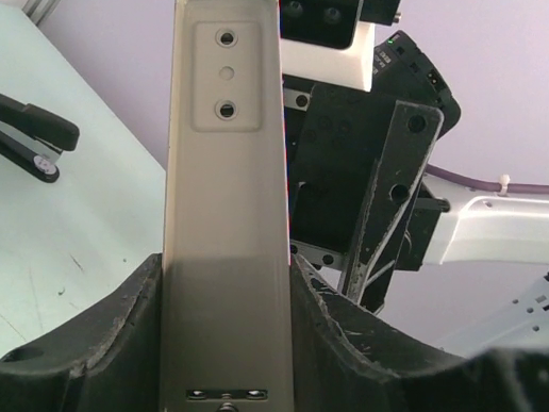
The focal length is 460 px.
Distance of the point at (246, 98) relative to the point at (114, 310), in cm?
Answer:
My estimate is 7.6 cm.
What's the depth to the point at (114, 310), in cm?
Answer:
About 9.2 cm from the camera.
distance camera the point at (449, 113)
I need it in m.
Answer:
About 0.305 m from the camera.
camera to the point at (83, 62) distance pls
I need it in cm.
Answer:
The point at (83, 62) sits about 79.2 cm away.
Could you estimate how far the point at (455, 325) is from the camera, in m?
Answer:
0.796 m from the camera.
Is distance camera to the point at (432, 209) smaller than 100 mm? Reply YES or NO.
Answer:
NO
